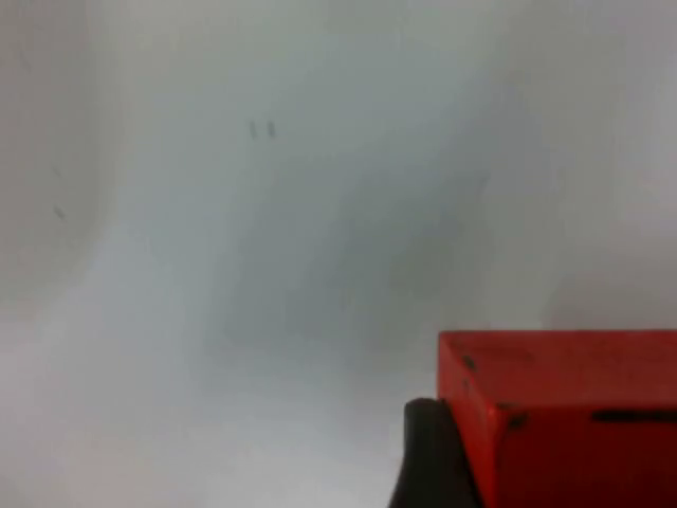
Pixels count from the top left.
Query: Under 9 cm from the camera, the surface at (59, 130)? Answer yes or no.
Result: No
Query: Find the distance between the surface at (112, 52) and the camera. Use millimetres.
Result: 162 mm
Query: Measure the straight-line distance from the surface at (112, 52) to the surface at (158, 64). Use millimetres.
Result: 12 mm
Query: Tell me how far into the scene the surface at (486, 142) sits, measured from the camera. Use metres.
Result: 0.162 m
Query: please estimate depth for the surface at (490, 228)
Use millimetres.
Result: 164 mm
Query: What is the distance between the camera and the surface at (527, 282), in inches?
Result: 6.5 in
